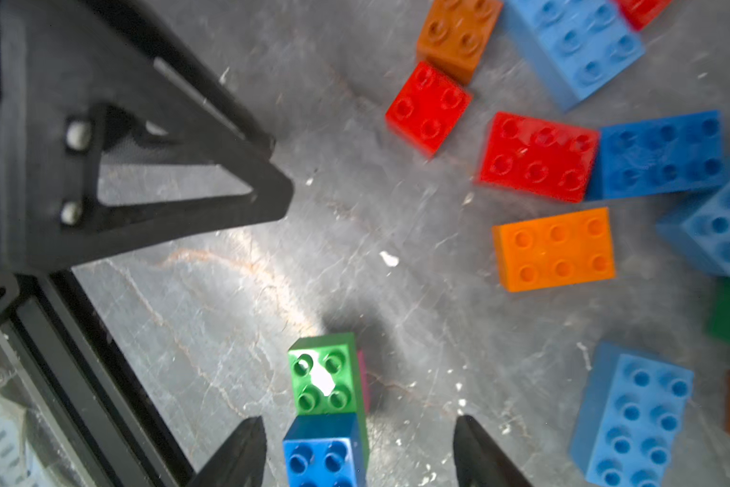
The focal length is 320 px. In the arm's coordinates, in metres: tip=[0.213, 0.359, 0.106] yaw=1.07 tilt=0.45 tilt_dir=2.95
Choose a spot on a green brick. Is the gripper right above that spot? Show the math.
Green brick: pixel (320, 357)
Where the gripper would land: (383, 335)
Gap right in the picture ~ -0.028 m
Gap up in the picture ~ 0.001 m
Picture right, in the arm's axes = (cos(yaw), sin(yaw)) = (cos(1.07), sin(1.07)) = (0.480, 0.877)
Picture up, in the arm's axes = (-sin(yaw), cos(yaw)) = (-0.877, 0.480)
Move = gap right * picture right + gap up * picture up = -0.028 * (0.480, 0.877) + 0.001 * (-0.877, 0.480) = (-0.014, -0.024) m
Goal = tip + move = (0.213, 0.359) + (-0.014, -0.024) = (0.199, 0.335) m
Length of the move = sqrt((-0.014)**2 + (-0.024)**2) = 0.028 m
Lined up (within 0.02 m)? 0.028 >= 0.02, so no
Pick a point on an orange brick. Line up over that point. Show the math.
Orange brick: pixel (552, 252)
Where the gripper would land: (383, 335)
Gap right in the picture ~ 0.083 m
Gap up in the picture ~ 0.049 m
Picture right, in the arm's axes = (cos(yaw), sin(yaw)) = (cos(1.07), sin(1.07)) = (0.480, 0.877)
Picture up, in the arm's axes = (-sin(yaw), cos(yaw)) = (-0.877, 0.480)
Move = gap right * picture right + gap up * picture up = 0.083 * (0.480, 0.877) + 0.049 * (-0.877, 0.480) = (-0.003, 0.096) m
Goal = tip + move = (0.213, 0.359) + (-0.003, 0.096) = (0.210, 0.455) m
Length of the move = sqrt((-0.003)**2 + 0.096**2) = 0.096 m
Lined up already (within 0.02 m)? 0.096 >= 0.02, so no
